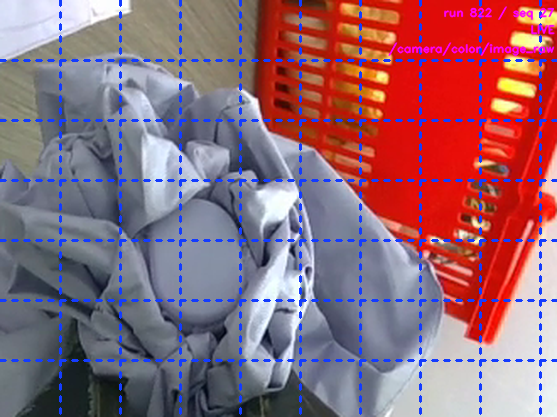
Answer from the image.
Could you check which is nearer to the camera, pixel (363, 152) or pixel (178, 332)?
pixel (178, 332)
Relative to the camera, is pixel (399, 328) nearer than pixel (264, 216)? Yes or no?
no
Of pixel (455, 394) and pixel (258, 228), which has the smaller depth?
pixel (258, 228)
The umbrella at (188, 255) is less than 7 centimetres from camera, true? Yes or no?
no
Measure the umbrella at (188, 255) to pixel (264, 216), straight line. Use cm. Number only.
1.5
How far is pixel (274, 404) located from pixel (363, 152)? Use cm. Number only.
46.2
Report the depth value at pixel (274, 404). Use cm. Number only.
9.5
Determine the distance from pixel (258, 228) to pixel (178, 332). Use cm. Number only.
2.2
